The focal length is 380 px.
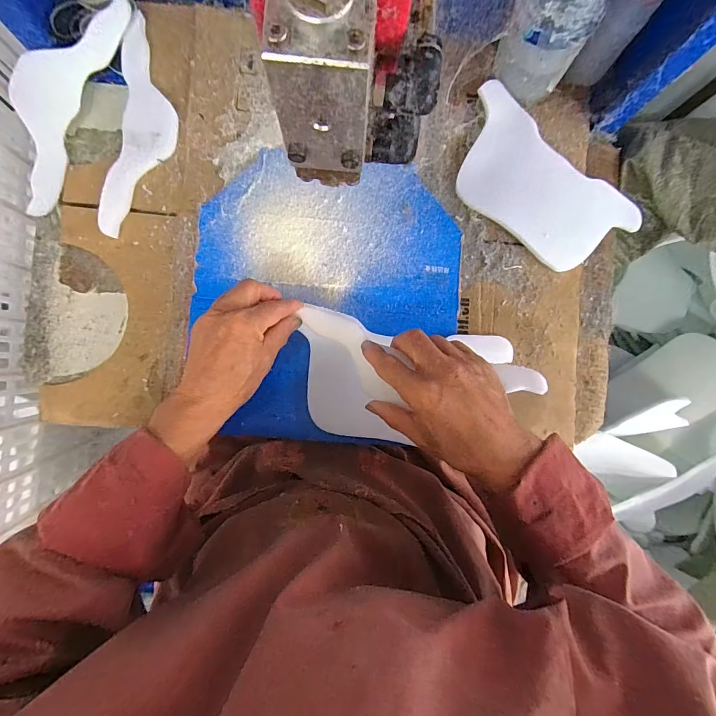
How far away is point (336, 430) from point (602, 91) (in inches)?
20.26

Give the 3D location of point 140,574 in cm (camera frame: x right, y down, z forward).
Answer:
(-16.2, 16.1, 28.0)

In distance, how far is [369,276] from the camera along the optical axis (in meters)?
0.428

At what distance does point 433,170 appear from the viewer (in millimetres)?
443

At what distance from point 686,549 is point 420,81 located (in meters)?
0.918

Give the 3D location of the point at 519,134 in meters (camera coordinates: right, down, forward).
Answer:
(0.191, -0.264, 0.443)

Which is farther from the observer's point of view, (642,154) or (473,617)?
(642,154)

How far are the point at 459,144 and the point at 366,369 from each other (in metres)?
0.302

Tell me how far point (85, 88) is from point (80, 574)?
48.9cm

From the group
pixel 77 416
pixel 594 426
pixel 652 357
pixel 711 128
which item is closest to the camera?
pixel 77 416

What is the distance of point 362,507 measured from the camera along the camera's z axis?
39.5 cm

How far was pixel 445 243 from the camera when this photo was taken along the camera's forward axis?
43.1 cm

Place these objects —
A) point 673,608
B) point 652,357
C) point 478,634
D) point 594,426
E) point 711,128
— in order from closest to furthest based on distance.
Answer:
point 478,634 → point 673,608 → point 594,426 → point 711,128 → point 652,357

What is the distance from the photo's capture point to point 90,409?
15.71 inches

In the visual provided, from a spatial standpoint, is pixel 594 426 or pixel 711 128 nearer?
pixel 594 426

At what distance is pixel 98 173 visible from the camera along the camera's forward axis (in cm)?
42.6

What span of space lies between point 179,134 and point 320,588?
47.6cm

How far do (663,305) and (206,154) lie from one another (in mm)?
746

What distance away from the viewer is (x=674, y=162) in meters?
0.457

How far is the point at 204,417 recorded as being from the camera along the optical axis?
0.986ft

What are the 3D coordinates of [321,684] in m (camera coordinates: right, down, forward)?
(-0.017, 0.157, 0.180)

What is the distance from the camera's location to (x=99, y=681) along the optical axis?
0.195 m

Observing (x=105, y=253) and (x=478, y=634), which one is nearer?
(x=478, y=634)
